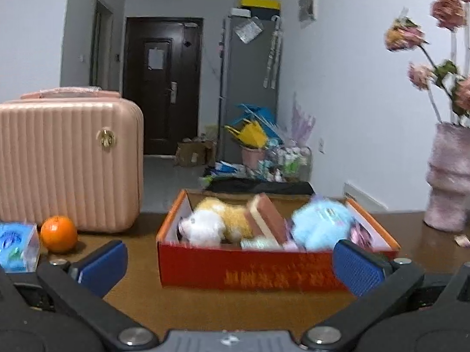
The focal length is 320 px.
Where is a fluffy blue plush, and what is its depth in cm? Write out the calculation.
Position in the image: (322, 222)
Edges: (292, 225), (350, 225)
Apparent size = 350 - 292 = 58 px
Actual size ≈ 8.3 cm
Distance from the camera = focal length × actual size / apparent size = 320 × 8.3 / 58 = 45.8 cm
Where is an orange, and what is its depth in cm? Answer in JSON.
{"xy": [59, 232], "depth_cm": 44.9}
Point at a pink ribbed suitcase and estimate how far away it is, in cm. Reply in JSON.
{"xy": [64, 152], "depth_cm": 49.2}
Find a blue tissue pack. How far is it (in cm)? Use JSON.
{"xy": [11, 245], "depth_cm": 35.3}
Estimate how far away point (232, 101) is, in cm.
307.8
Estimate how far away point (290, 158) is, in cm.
205.1
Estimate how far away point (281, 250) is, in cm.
39.0
